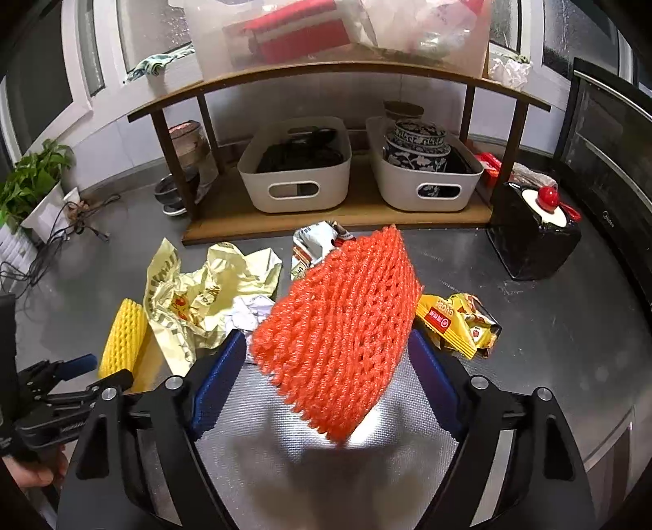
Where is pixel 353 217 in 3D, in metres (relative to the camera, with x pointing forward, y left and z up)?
(0.304, -0.035, 0.063)

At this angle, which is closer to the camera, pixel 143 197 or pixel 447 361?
pixel 447 361

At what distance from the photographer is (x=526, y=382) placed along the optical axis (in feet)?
0.516

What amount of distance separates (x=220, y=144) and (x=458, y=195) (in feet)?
1.422

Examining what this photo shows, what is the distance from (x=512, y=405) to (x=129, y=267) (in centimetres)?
41.7

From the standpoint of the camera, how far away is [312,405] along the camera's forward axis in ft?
0.309

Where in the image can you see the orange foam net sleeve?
(338,326)

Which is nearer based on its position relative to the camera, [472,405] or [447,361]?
[472,405]

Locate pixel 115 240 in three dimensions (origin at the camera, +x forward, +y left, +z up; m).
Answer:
(0.333, 0.377, 0.050)

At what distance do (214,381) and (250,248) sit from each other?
0.229 m

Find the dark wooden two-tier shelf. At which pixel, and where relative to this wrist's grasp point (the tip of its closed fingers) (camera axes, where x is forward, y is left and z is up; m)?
[338, 67], offset (0.030, -0.010, 0.203)

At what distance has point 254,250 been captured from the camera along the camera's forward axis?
0.942 feet

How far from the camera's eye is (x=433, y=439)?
0.145 metres

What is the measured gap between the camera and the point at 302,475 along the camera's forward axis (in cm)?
13.6

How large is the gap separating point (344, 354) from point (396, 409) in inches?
3.90

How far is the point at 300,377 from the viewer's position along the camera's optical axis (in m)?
0.095

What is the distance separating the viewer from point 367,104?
1.247 feet

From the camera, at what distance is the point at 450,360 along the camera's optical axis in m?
0.081

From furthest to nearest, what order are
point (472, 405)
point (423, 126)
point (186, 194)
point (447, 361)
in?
1. point (186, 194)
2. point (423, 126)
3. point (447, 361)
4. point (472, 405)
